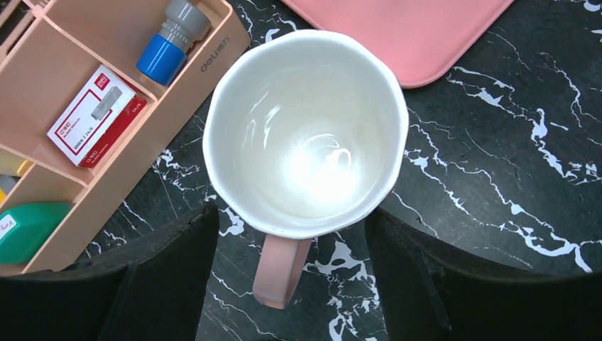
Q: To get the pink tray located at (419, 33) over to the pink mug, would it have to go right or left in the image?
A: Left
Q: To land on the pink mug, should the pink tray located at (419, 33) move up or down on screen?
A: Down
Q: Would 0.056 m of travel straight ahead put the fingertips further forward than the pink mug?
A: Yep
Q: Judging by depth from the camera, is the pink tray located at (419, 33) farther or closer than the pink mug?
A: Farther
